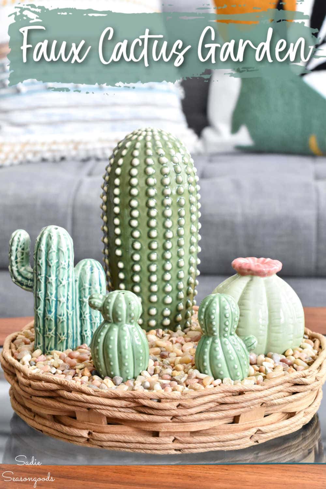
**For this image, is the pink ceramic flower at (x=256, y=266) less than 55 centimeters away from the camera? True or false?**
False

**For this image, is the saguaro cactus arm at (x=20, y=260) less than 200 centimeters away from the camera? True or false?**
True

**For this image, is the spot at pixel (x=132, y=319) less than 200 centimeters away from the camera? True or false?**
True

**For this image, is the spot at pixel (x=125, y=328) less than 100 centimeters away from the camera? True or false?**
True

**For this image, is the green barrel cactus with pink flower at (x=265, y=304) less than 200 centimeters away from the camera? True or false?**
True

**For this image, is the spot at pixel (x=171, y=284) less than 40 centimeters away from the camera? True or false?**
False

